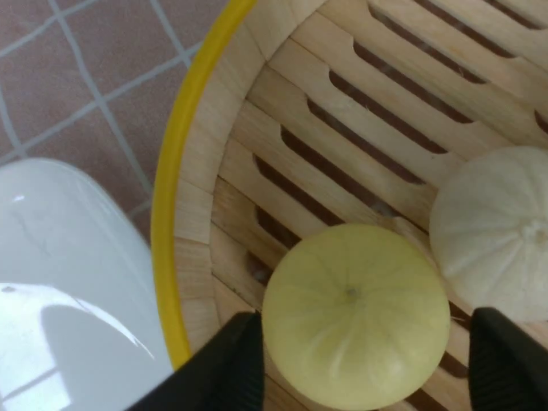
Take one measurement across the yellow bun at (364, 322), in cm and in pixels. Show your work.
True span ≈ 5.5 cm
Edges: (271, 275), (440, 360)
Apparent span = √((440 - 271)² + (360 - 275)²) = 189 px
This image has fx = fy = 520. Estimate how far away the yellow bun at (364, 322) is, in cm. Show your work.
Depth = focal length × true span / apparent span = 520 × 5.5 / 189 = 15.1 cm
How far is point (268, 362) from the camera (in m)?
0.171
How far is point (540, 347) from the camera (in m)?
0.096
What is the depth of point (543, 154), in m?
0.149
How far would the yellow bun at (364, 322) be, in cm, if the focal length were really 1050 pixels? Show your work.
Depth = focal length × true span / apparent span = 1050 × 5.5 / 189 = 30.6 cm
